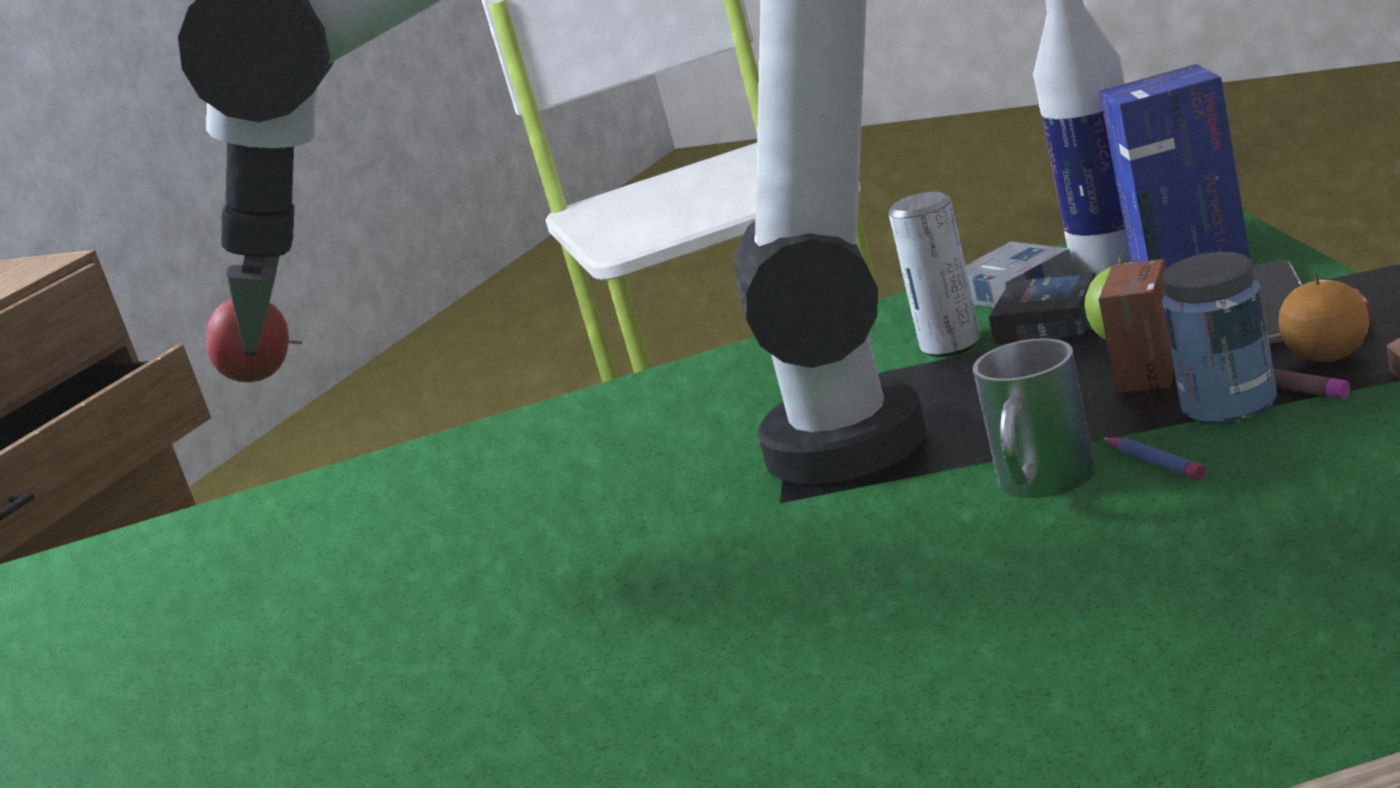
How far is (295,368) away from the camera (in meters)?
4.008

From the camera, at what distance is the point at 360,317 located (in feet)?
13.737

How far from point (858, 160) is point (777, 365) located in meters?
0.170

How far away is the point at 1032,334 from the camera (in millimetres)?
1572

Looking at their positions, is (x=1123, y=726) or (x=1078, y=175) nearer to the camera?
(x=1123, y=726)

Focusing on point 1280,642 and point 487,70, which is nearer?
point 1280,642

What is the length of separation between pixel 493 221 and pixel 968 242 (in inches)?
51.11

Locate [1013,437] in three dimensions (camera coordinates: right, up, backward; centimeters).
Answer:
(21.2, -2.9, -125.7)

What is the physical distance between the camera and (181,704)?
135.7cm

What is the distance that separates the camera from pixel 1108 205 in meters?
1.645

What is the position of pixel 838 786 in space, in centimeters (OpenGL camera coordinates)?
(7.8, -22.0, -104.4)

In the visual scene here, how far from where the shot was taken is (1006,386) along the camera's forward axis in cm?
127.8

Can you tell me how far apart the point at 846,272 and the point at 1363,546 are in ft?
1.362

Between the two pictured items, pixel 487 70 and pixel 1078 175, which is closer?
pixel 1078 175

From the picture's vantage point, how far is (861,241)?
2873mm

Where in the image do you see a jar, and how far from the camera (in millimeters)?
(1218,338), 1303 millimeters

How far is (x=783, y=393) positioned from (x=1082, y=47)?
1.414 feet

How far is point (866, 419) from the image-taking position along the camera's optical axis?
1.422 meters
